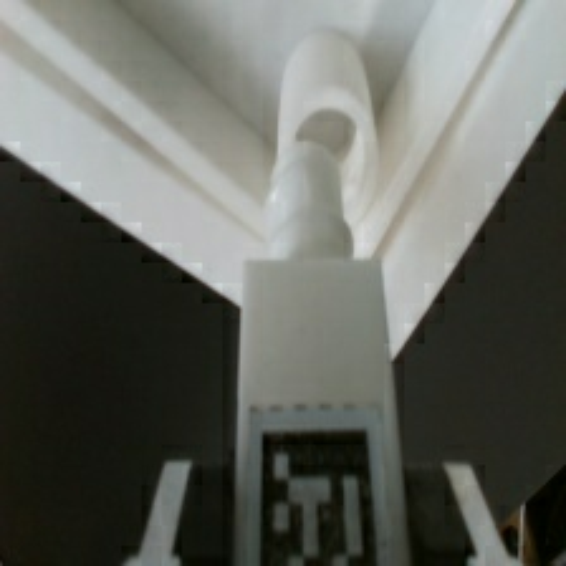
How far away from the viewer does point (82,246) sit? 17.7 cm or so.
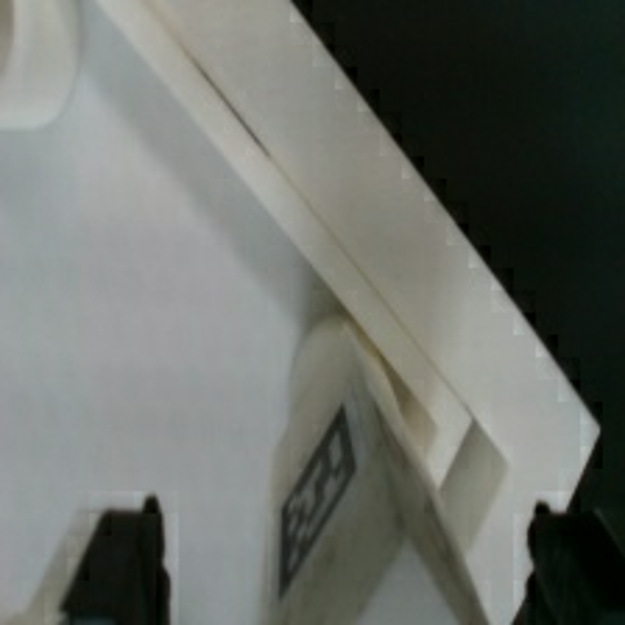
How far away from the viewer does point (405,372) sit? 12.4 cm or so.
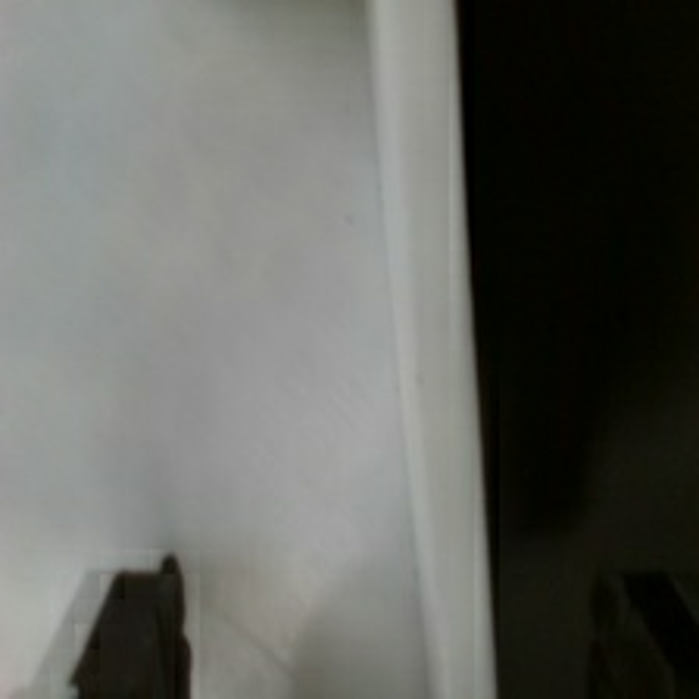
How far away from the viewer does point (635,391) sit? 9.9 cm or so.
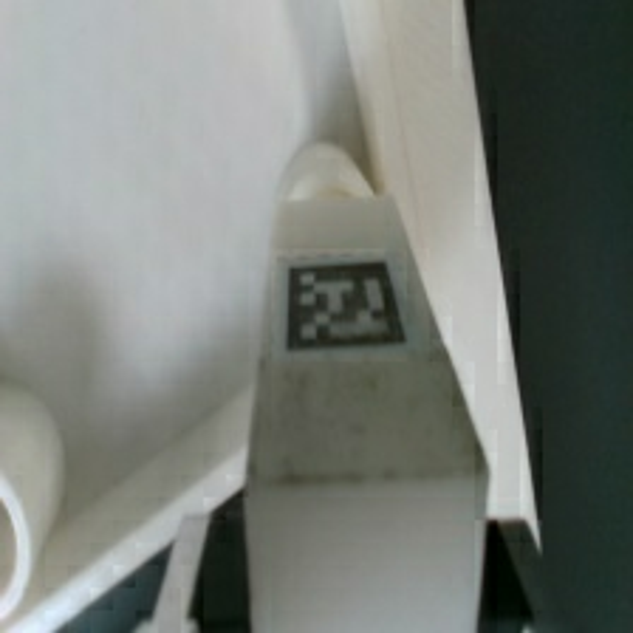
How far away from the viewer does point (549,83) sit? 15.3 cm or so.
